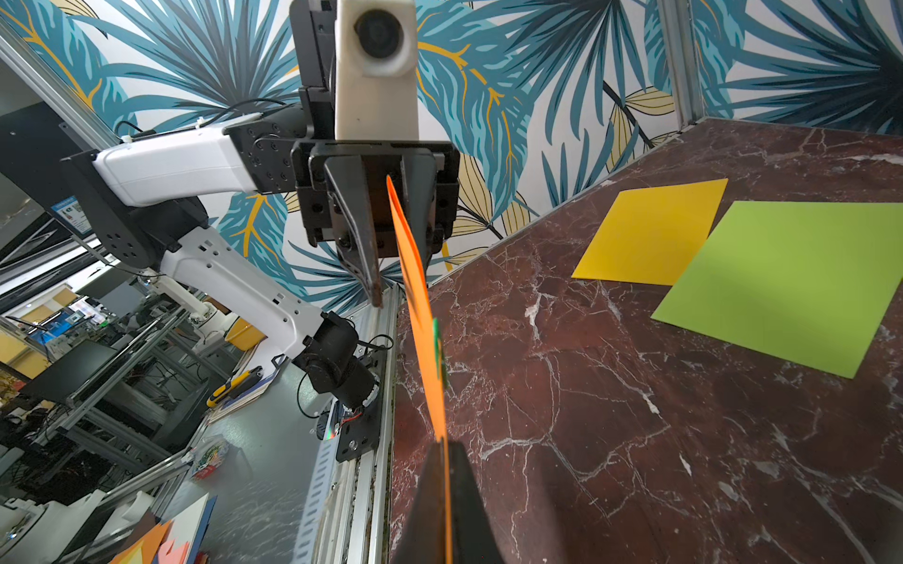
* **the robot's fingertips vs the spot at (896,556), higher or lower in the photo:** Higher.
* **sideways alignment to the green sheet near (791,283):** Right by 34.5 centimetres.
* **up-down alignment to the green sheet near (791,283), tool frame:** Down by 5.8 centimetres.
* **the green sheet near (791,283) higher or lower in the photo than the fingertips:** Higher.
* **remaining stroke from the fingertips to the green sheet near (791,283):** 22.1 centimetres.
